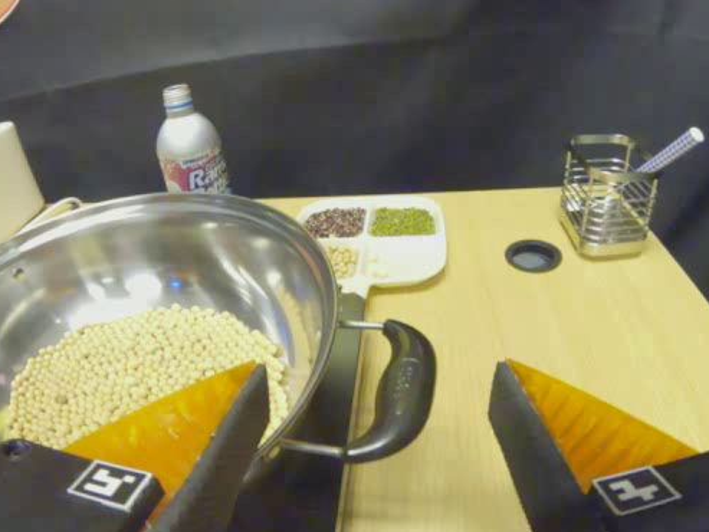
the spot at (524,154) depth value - 24.9 in.
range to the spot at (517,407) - 4.8 in.
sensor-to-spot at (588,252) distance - 15.4 in.
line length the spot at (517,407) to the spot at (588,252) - 12.8 in.
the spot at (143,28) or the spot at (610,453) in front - The spot at (610,453).
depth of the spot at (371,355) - 13.0 in.
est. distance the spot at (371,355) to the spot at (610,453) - 9.7 in.
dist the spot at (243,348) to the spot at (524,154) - 21.0 in.
